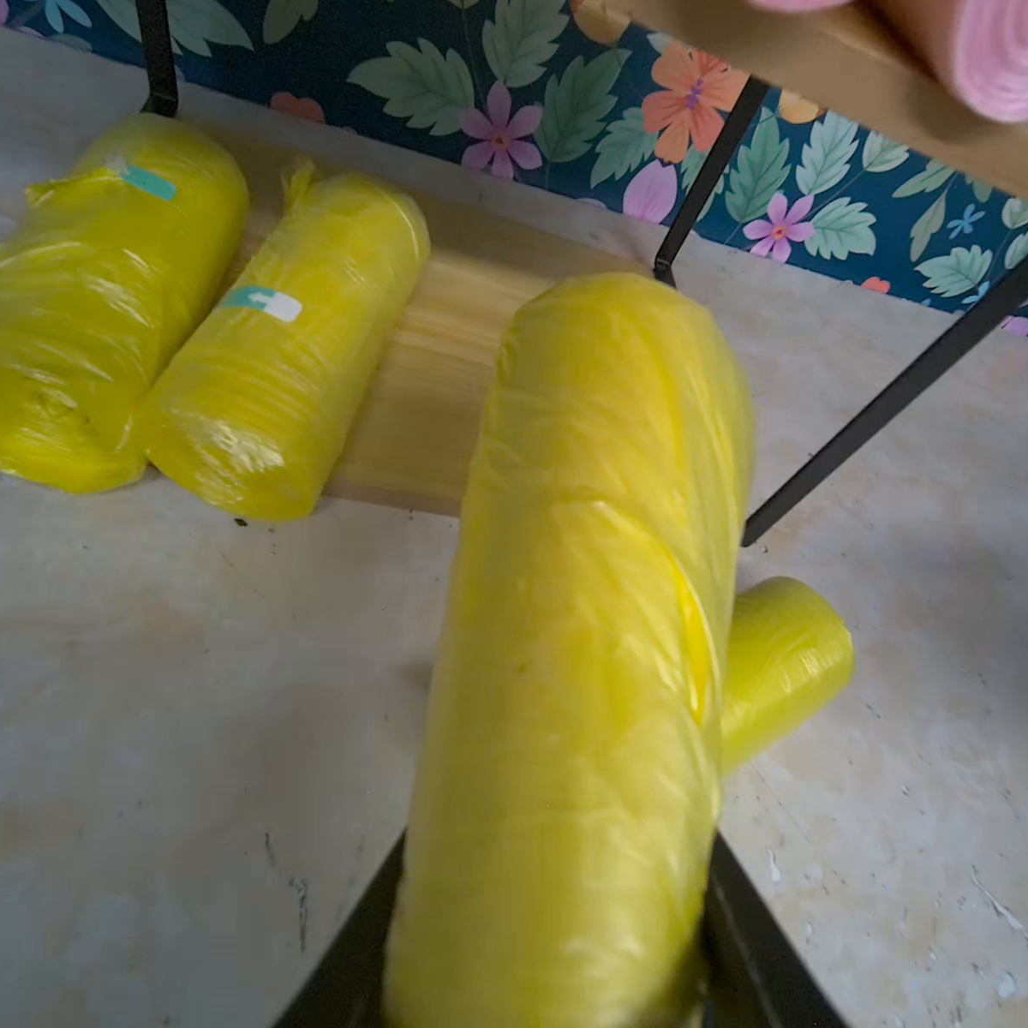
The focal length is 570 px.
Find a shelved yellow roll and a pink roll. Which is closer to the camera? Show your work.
Shelved yellow roll: at (254, 401), depth ≈ 16.8 cm
Pink roll: at (1019, 55), depth ≈ 11.2 cm
Comparison: 11.2 < 16.8
Closer: pink roll
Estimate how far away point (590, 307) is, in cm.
10.6
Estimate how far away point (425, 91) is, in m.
0.379
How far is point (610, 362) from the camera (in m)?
0.100
